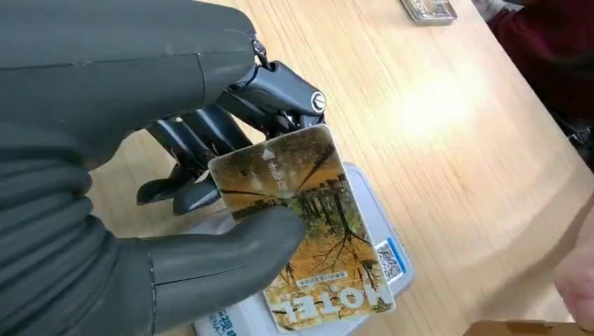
- How far does the camera sit from pixel (370, 219)?
- 7.1 inches
- Depth of pixel (369, 205) from the viewer?
- 7.3 inches
- Please determine how far apart pixel (370, 219) and pixel (369, 205) are.
- 0.4 inches
